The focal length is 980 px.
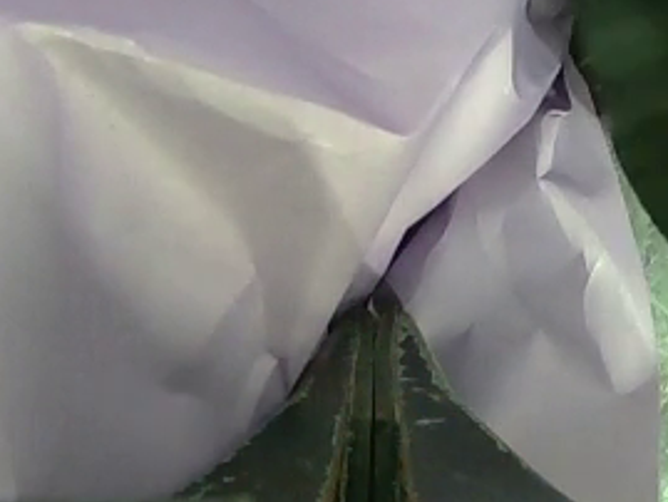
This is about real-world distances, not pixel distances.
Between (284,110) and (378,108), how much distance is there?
0.036 ft

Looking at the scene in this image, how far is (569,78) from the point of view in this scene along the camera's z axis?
0.412 ft

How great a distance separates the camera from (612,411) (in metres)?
0.129

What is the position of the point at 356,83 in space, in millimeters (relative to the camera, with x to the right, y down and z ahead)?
(3, -18, 107)

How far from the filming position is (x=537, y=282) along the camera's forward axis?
12.5cm

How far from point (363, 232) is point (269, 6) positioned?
2.7 centimetres

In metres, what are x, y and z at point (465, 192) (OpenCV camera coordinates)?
(0.017, -0.008, 0.125)

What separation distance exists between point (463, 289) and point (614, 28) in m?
0.039

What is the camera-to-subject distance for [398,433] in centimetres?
9.8

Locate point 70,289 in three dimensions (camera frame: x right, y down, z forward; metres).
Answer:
(-0.028, 0.004, 0.105)

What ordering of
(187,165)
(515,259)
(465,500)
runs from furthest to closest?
1. (515,259)
2. (187,165)
3. (465,500)

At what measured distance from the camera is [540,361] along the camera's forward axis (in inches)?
5.02

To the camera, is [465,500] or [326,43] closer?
[465,500]

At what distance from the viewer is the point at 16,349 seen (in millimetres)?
106

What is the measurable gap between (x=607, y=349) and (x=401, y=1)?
0.053 metres

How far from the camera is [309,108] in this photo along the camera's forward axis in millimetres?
102

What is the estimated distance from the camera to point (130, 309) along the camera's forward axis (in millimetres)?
107

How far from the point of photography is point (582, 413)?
0.420ft

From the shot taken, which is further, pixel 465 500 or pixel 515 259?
pixel 515 259

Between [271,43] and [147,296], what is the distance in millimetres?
31

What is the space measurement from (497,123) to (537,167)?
0.040 ft

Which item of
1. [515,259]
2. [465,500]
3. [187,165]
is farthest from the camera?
[515,259]
